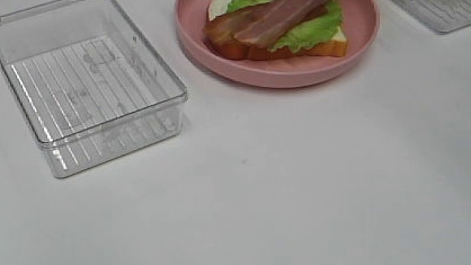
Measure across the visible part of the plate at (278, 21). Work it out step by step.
Actual size ≈ 20.2 cm
Edges: (176, 21), (378, 21)
Size in the image = 378 − 176 = 202 px
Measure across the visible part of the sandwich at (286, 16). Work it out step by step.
Actual size ≈ 13.4 cm
Edges: (208, 20), (342, 14)
Size in the image = √((342 − 208)² + (20 − 14)²) = 134 px
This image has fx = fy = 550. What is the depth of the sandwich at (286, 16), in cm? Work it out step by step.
Distance = focal length × actual size / size in the image = 550 × 13.4 / 134 = 55.0 cm
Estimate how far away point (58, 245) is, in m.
0.428
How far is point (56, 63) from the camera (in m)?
0.576
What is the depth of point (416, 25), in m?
0.596
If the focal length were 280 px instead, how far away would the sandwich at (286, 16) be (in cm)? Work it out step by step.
Distance = focal length × actual size / size in the image = 280 × 13.4 / 134 = 28.0 cm
